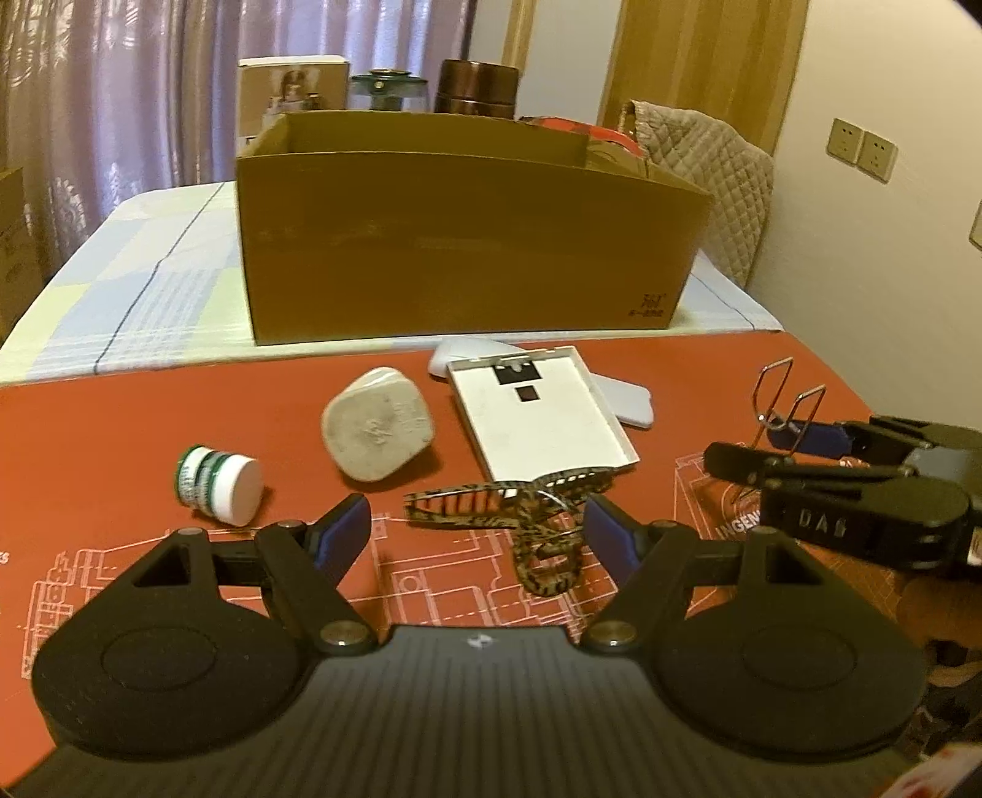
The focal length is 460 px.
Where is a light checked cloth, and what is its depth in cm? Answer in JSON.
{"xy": [154, 289], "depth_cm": 31.9}
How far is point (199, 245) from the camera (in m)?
0.39
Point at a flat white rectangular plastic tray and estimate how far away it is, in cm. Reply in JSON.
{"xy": [541, 418], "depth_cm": 25.3}
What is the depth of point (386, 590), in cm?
17.3
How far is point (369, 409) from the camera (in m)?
0.20
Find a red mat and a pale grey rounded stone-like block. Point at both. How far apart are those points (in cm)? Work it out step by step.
Red mat: pixel (123, 430), depth ≈ 20.7 cm
Pale grey rounded stone-like block: pixel (378, 424), depth ≈ 20.4 cm
Difference in the image plane ≈ 16.1 cm
Depth difference = 20.7 − 20.4 = 0.3 cm
Distance = √(difference in the image plane² + depth difference²) = √(16.1² + 0.3²) = 16.1 cm
